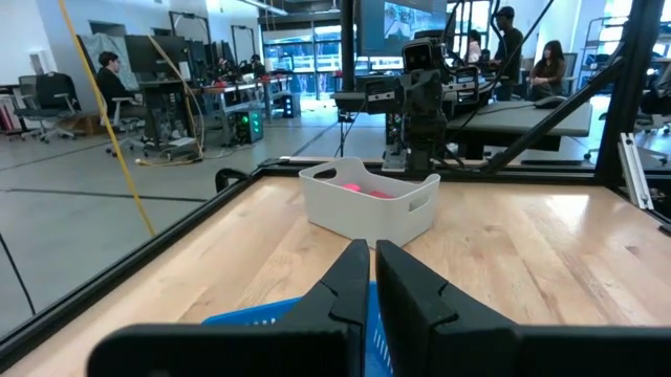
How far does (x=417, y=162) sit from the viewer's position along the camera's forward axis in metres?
0.736

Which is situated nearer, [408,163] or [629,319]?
[629,319]

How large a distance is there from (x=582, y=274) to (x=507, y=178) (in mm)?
338

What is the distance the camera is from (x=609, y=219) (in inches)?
21.01

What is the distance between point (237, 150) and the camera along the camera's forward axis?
454.5 cm

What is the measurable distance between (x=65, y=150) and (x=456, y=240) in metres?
6.194

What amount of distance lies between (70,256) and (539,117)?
8.873 ft

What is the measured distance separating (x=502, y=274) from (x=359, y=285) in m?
0.395

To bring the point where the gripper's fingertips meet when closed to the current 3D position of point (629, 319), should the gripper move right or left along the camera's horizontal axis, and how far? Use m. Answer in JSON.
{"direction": "right", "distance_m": 0.277}

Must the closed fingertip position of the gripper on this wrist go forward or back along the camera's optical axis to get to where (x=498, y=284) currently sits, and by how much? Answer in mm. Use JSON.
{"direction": "forward", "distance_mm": 282}

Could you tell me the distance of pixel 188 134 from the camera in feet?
14.543

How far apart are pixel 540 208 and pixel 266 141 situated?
452.0 cm

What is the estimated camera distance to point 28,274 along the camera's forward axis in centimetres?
200.8

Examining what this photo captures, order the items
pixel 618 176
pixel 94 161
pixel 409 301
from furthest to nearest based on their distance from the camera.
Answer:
pixel 94 161
pixel 618 176
pixel 409 301

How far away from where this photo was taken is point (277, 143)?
463.0 cm

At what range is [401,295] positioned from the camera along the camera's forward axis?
3.01 inches

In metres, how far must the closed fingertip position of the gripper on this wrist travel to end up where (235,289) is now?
0.337

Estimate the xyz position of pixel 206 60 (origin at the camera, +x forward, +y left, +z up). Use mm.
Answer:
(4406, 1723, 1723)

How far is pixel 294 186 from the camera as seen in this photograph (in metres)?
0.743

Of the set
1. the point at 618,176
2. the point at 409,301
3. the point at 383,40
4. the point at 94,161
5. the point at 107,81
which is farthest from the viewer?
the point at 94,161

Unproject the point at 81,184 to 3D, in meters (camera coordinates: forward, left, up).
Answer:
(3.621, 2.766, 0.079)

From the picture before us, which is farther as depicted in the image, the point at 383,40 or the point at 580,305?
the point at 383,40

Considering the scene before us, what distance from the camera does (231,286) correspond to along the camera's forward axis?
411mm

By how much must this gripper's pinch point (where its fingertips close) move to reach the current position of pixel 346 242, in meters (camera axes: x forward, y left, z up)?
(0.390, -0.002, -0.055)

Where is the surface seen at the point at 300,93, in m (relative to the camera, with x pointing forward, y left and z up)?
(4.967, 0.552, 1.441)

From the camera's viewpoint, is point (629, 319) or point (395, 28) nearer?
point (629, 319)

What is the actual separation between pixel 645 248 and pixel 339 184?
45.5 cm
